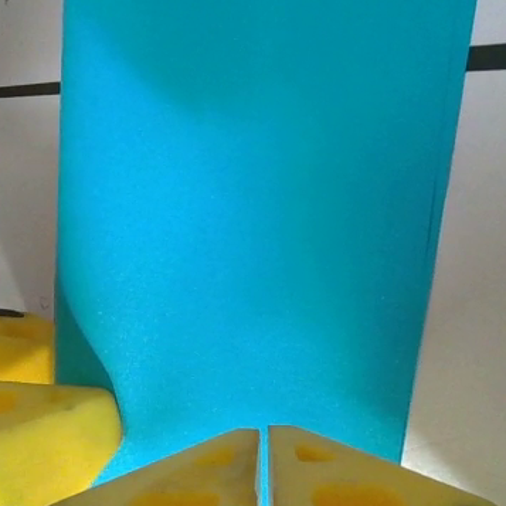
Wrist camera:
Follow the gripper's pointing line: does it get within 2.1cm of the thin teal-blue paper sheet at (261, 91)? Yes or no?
No.

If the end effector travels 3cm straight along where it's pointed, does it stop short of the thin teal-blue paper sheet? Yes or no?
Yes.

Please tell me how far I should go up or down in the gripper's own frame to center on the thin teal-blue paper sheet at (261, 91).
5.1cm up.

